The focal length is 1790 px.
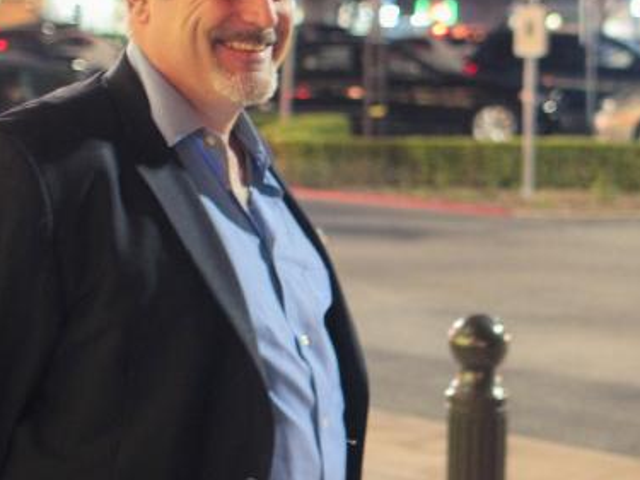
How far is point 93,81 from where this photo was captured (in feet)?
9.09

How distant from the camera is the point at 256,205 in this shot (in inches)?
109

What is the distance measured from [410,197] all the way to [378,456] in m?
11.1

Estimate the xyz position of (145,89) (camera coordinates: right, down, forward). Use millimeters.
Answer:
(-260, -225, 2705)

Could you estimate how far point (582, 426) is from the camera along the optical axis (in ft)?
26.2

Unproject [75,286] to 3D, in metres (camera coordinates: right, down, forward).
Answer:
(-0.34, 0.06, 2.51)

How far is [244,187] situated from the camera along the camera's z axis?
279 cm

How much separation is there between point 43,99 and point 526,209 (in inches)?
572

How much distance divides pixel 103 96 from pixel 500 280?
9.91 m

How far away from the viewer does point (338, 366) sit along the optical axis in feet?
9.53

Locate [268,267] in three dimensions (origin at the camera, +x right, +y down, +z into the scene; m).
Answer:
(-0.08, 0.04, 2.68)

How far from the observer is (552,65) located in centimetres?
2673

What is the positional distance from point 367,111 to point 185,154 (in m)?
22.3

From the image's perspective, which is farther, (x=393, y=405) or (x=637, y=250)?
(x=637, y=250)

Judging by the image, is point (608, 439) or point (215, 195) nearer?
point (215, 195)

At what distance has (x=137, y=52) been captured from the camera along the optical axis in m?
2.73

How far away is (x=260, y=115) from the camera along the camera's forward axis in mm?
25374

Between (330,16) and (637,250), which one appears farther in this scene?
(330,16)

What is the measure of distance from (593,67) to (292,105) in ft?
14.9

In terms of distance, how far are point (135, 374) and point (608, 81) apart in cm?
2449

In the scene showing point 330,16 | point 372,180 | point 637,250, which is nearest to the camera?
point 637,250

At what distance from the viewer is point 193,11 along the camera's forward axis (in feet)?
8.77

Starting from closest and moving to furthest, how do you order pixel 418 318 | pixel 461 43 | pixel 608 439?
1. pixel 608 439
2. pixel 418 318
3. pixel 461 43
